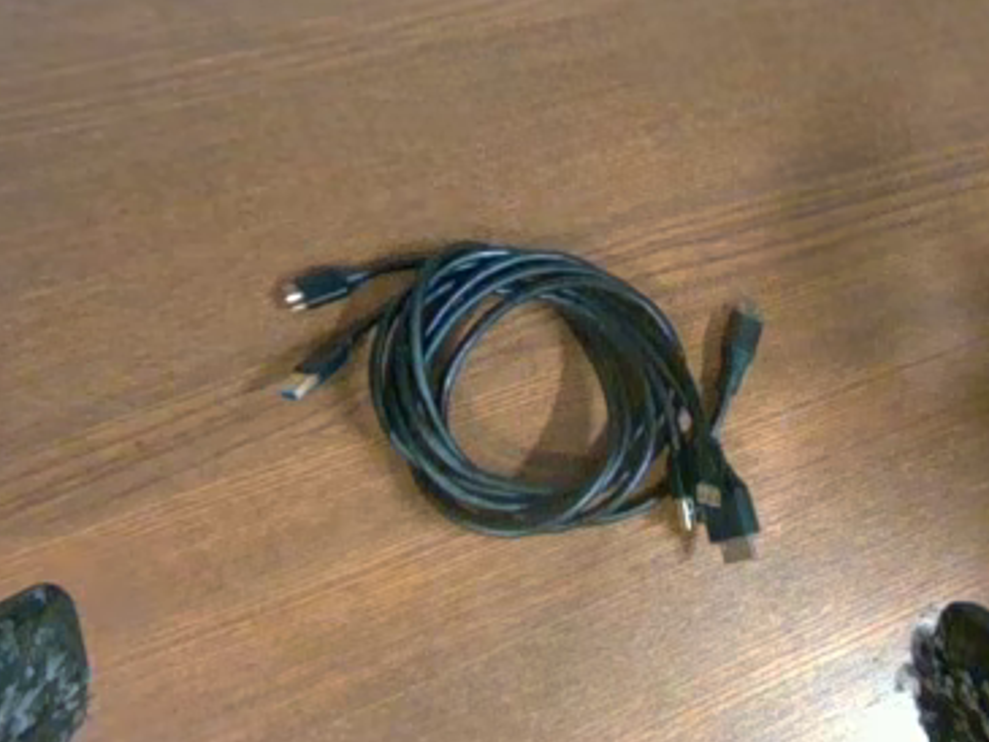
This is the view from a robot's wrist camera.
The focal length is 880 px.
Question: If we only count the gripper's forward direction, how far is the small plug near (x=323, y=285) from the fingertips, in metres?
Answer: 0.282 metres

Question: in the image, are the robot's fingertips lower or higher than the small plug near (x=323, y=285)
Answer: Lower

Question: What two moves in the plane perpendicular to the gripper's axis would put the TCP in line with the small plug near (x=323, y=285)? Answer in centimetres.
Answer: Left: 8.6 centimetres, then down: 7.9 centimetres

